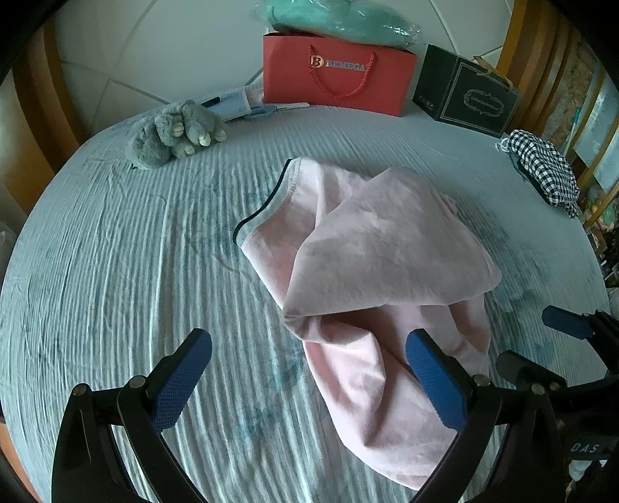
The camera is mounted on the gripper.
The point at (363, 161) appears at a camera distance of 0.301m.
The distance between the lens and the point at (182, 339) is 0.177m.
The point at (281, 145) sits 0.307m from the camera.
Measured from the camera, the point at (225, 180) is 0.269m away.
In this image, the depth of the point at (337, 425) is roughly 0.143m.
